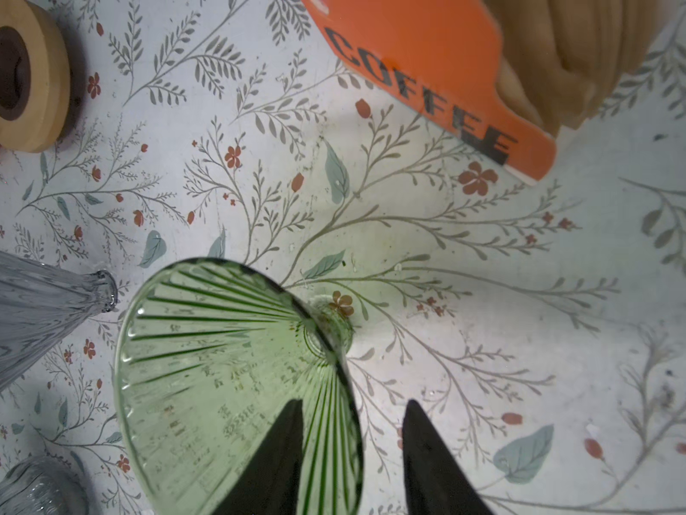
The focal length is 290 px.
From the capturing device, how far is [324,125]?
0.152 m

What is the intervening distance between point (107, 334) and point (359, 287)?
228mm

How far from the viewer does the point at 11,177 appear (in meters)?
0.282

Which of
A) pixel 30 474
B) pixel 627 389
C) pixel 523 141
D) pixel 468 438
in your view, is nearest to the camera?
pixel 523 141

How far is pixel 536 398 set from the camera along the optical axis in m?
0.126

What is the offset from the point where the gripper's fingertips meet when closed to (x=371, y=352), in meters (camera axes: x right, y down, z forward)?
(0.013, -0.001, 0.060)

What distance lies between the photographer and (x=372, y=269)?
15.0cm

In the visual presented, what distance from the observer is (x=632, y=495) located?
0.379 feet

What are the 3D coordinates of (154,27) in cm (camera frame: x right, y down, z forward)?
(-12.3, -14.2, 19.1)

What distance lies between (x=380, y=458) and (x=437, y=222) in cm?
12.4

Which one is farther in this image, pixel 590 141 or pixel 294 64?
pixel 294 64

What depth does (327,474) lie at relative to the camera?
0.294 feet

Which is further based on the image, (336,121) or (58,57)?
(58,57)

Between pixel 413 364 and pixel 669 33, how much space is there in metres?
0.156

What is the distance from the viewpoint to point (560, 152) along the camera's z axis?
11.2 cm

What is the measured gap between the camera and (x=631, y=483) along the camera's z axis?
0.378ft

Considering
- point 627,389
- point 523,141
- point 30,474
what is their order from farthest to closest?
point 30,474 → point 627,389 → point 523,141

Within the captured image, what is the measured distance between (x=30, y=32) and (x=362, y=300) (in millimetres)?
279

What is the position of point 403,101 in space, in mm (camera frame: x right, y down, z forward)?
(29, -68, 132)

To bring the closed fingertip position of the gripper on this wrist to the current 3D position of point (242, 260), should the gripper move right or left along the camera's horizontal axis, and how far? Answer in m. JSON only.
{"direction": "left", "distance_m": 0.065}

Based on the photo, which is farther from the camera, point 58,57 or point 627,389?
point 58,57

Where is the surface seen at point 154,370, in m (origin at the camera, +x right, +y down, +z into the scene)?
(-0.070, 0.039, 0.112)

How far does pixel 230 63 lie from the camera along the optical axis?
17.1 cm

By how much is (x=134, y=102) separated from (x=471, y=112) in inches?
8.93

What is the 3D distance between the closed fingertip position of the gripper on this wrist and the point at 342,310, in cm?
6.8

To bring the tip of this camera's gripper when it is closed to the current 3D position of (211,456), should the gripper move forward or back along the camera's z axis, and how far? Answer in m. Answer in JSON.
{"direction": "forward", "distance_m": 0.021}

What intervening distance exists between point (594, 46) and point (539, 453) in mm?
147
